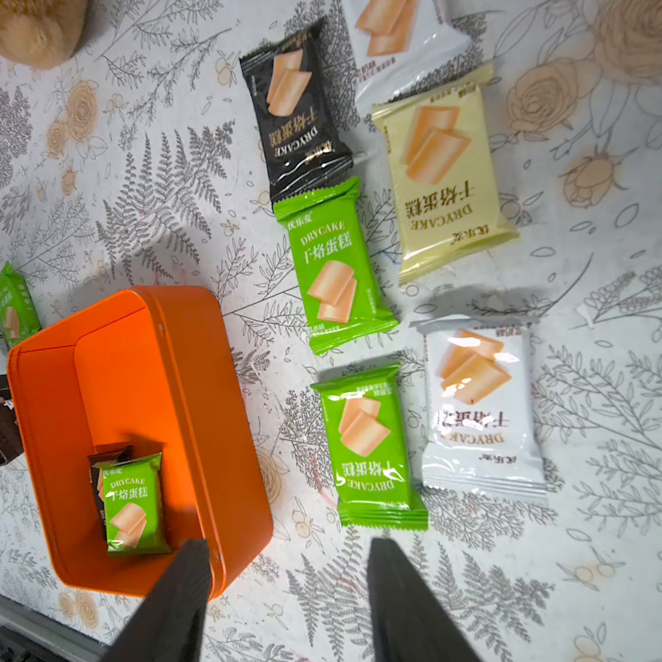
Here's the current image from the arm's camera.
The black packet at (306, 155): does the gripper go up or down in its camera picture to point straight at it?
Up.

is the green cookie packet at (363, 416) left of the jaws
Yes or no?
No.

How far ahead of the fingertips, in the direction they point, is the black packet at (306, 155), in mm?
164mm.

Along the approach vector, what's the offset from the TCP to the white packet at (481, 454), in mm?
80mm.

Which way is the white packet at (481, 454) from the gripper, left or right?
Right.

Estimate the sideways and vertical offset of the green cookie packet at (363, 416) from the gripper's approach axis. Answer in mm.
39mm to the right, then 38mm down.

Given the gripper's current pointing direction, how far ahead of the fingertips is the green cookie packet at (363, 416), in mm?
106mm.

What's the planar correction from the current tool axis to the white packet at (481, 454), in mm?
91mm to the right, then 39mm down.

